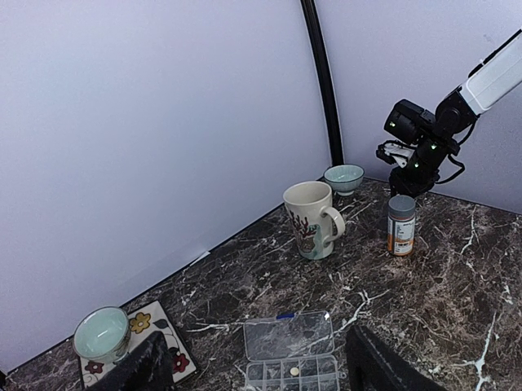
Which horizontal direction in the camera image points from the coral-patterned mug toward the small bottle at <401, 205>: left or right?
right
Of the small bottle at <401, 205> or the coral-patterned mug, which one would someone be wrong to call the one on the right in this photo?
the coral-patterned mug
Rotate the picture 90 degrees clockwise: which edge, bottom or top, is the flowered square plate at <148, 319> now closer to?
top
